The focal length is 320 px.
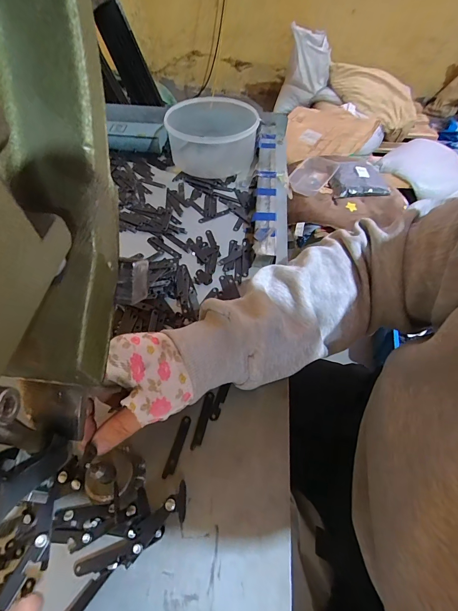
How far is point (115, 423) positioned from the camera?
0.232m

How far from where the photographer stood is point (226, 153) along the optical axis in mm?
562

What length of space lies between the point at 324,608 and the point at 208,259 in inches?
19.86

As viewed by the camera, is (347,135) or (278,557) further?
(347,135)

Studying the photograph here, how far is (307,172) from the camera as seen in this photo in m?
1.020

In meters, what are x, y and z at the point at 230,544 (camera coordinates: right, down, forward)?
(0.001, 0.187, 0.247)

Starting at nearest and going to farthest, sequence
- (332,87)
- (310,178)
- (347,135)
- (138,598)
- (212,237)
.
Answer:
(138,598)
(212,237)
(310,178)
(347,135)
(332,87)

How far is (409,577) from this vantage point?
22.2 cm

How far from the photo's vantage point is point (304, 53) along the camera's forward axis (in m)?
1.857

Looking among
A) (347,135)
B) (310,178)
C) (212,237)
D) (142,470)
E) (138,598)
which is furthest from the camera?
(347,135)

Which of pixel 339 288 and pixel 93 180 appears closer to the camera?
pixel 93 180

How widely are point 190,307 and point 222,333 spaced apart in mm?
116

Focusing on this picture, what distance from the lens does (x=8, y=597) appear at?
167 millimetres

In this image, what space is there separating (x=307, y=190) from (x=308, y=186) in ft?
0.067

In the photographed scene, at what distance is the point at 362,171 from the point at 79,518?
1058 mm

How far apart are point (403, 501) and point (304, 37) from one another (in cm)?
220.1

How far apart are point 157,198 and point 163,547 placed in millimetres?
435

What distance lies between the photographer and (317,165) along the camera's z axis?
40.46 inches

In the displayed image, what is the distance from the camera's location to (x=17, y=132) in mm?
114

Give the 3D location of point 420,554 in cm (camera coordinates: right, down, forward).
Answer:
(13.0, 16.8, 21.3)

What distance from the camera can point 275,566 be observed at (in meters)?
0.239

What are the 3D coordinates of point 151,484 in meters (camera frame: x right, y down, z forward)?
(-0.067, 0.154, 0.270)

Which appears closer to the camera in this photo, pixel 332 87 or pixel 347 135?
pixel 347 135
